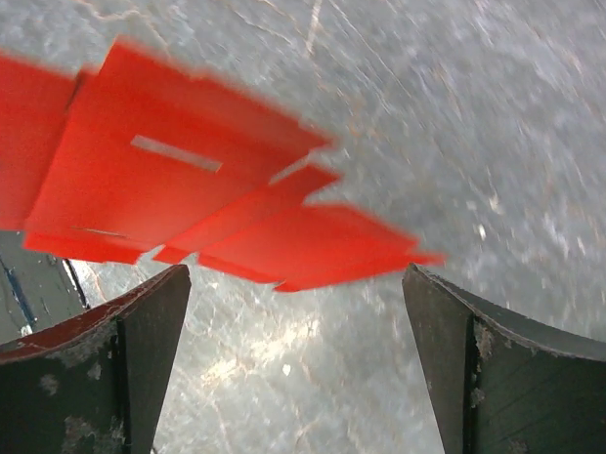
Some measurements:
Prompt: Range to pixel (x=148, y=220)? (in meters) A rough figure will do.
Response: roughly 0.19 m

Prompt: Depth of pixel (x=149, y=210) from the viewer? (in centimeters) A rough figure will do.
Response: roughly 18 cm

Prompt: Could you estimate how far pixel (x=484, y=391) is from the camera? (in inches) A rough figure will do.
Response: roughly 3 in

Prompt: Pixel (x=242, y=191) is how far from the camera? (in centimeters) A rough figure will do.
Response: roughly 17 cm

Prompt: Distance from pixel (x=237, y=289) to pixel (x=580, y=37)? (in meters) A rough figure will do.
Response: roughly 0.35 m

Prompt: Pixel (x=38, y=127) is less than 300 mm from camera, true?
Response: yes

